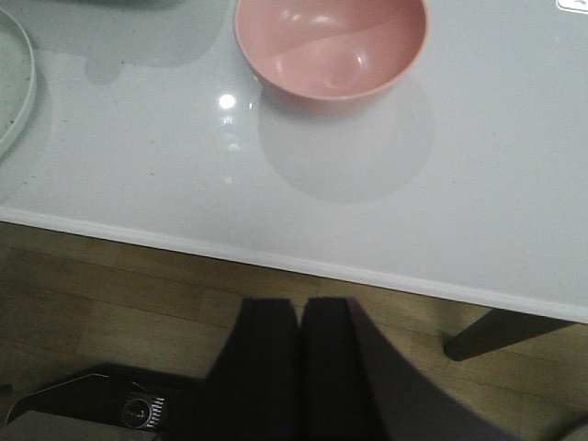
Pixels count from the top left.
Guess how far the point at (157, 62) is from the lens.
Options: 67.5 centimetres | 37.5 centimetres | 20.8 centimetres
37.5 centimetres
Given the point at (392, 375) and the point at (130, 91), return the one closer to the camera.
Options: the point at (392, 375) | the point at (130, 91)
the point at (392, 375)
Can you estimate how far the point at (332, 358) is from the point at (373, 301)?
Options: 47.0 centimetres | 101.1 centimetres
101.1 centimetres
